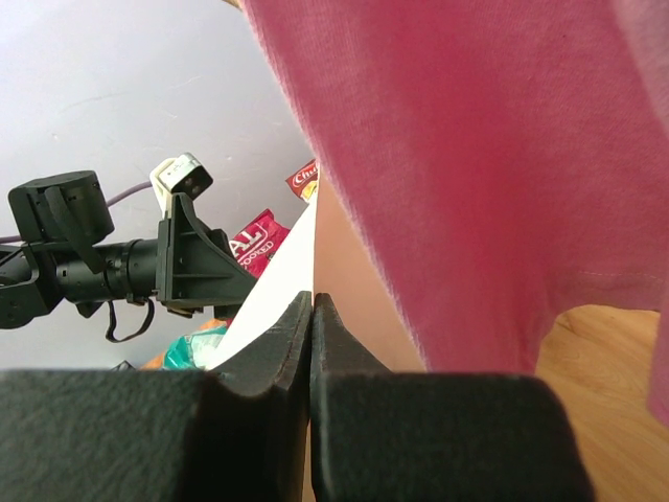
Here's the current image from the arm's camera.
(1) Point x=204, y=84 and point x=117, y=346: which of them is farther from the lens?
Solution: point x=117, y=346
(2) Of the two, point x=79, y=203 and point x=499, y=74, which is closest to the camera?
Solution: point x=499, y=74
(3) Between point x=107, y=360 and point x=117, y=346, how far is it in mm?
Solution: roughly 37 millimeters
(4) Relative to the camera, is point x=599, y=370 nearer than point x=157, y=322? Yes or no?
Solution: yes
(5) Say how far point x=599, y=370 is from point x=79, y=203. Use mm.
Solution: roughly 434 millimeters
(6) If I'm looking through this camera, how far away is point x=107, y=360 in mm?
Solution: roughly 801 millimeters
